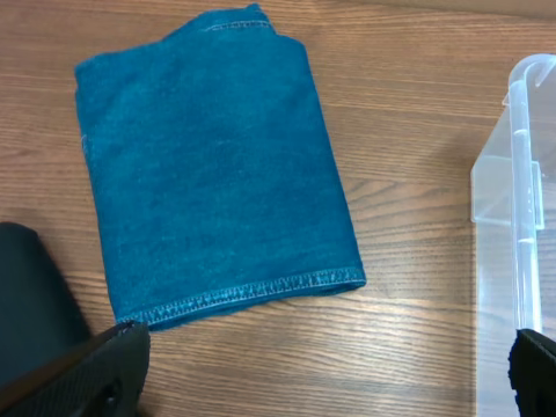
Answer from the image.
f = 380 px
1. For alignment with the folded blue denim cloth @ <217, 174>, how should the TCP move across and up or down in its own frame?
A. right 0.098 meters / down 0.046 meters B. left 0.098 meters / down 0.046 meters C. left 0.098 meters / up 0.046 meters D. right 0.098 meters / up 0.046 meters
B
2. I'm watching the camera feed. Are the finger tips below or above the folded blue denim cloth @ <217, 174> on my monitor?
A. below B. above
A
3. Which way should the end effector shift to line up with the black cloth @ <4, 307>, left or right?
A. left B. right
A
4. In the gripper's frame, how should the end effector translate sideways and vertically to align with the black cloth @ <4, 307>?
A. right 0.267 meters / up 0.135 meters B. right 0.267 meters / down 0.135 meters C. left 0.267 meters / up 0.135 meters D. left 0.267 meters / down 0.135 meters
D
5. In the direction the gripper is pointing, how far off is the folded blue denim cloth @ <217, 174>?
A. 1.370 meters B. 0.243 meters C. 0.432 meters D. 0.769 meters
B
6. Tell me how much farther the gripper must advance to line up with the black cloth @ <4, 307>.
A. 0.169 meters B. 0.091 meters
A
